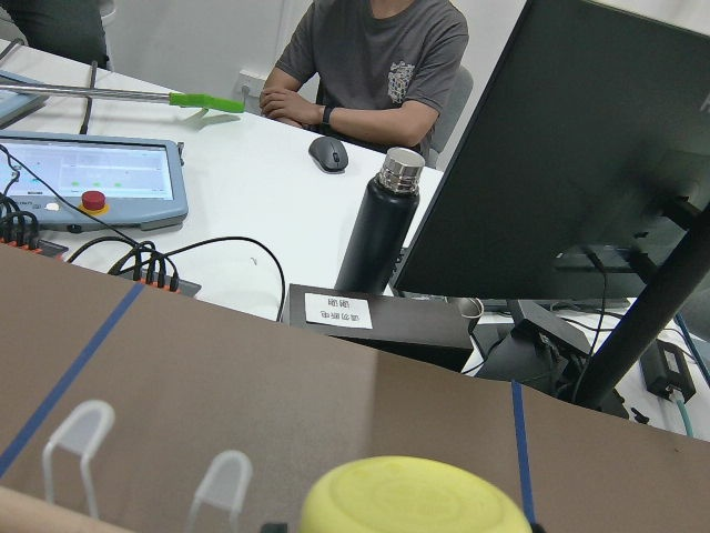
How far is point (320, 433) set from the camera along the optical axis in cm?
43.7

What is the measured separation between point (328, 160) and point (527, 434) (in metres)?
0.674

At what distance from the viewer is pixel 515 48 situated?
15.30 inches

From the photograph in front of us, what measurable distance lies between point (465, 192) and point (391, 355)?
0.180 meters

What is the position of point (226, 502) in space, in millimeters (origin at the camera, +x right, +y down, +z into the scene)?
(-56, 102, 221)

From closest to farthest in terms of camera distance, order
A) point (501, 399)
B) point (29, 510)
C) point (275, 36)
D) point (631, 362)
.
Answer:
1. point (29, 510)
2. point (501, 399)
3. point (631, 362)
4. point (275, 36)

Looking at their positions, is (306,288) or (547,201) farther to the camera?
(306,288)

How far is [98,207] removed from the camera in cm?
68.4

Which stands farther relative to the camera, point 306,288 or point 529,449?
point 306,288

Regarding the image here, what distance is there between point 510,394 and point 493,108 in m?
0.285

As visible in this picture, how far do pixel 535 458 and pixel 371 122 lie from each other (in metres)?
0.971

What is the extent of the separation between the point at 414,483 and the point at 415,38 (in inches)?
50.46

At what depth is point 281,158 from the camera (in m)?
1.002

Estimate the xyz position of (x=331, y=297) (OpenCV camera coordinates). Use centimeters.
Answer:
(-3.1, 4.0, 62.8)

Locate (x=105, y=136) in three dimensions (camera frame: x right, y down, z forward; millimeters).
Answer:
(-439, -226, 898)

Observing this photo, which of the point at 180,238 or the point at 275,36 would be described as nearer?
the point at 180,238

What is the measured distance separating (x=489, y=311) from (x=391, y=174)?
30.2 cm

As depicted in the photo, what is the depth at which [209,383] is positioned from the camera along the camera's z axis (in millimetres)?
447

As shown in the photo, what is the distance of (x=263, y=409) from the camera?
441 millimetres

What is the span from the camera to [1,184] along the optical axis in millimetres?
688

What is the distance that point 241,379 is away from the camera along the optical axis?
0.459 m

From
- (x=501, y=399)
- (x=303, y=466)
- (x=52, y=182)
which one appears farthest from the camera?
(x=52, y=182)

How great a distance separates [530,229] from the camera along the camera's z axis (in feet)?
1.754
